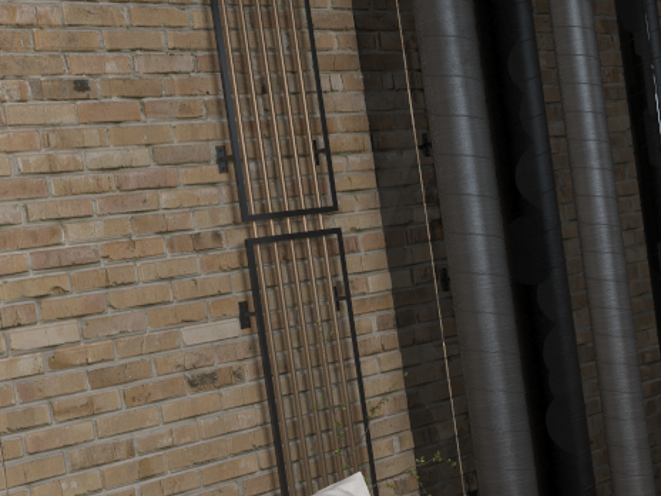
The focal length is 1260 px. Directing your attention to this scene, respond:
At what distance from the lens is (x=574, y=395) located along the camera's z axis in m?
4.38

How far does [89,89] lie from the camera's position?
9.40 ft

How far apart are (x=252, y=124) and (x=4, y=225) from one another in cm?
76

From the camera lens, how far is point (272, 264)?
318 centimetres

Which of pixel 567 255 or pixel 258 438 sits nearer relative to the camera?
pixel 258 438

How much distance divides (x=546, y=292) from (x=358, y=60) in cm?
135

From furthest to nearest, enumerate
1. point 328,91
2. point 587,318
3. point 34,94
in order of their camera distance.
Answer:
point 587,318 → point 328,91 → point 34,94

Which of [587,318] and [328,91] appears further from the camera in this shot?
[587,318]

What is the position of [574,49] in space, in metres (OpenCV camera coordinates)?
(0.74, -0.60, 3.97)

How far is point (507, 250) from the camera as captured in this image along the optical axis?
4527 mm

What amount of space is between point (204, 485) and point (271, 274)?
1.84ft

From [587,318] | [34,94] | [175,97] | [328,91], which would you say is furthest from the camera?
[587,318]

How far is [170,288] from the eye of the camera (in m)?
2.96

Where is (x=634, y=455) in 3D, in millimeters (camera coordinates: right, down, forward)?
(942, 645, 3955)

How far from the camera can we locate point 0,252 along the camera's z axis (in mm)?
2666

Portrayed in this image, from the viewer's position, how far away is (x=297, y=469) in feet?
10.4

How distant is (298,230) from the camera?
325cm

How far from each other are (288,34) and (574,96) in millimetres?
1094

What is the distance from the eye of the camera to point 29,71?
2761 millimetres

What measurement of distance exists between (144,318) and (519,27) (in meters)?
2.06

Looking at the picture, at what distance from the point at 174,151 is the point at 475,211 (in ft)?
5.15

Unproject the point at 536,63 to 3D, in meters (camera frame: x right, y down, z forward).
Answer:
(0.69, -0.62, 4.37)

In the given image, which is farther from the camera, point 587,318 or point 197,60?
point 587,318
